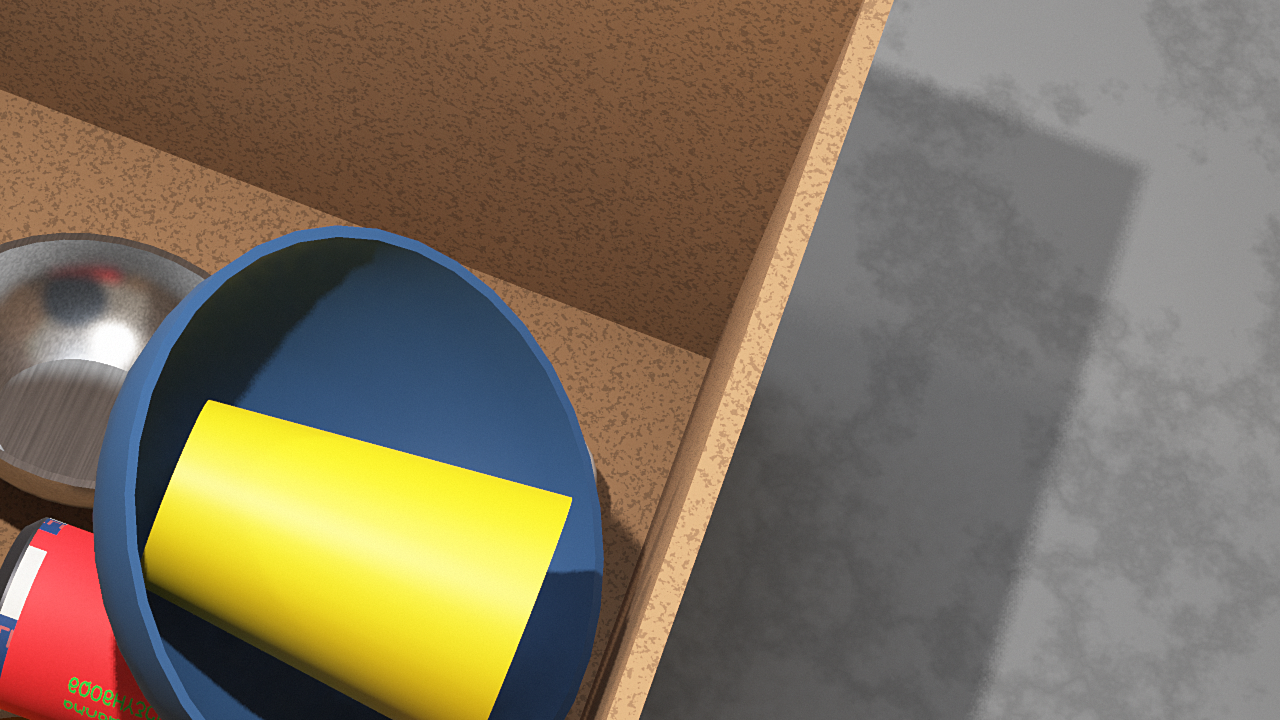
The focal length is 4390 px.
The depth of the spot at (371,197) exceeds that of the cup at (354,560) by 25 cm.
The z-distance from the camera to the spot at (81,356) is 131 cm.
The depth of the spot at (470,441) is 118 cm.
In camera coordinates, the spot at (421,334) has a depth of 117 cm.
Looking through the camera, the spot at (550,683) is about 116 cm away.
Taking depth into account, the spot at (470,441) and the cup at (354,560) are 10 cm apart.
The actual distance between the spot at (371,197) and the spot at (647,402) is close to 10 cm.
